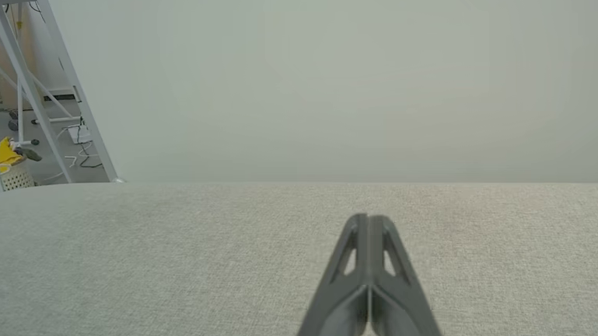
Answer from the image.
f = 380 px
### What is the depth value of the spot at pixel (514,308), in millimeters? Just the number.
250

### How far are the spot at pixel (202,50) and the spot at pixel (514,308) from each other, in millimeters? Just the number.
657

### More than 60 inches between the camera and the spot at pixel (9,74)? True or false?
true

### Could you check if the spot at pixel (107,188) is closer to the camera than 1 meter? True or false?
true

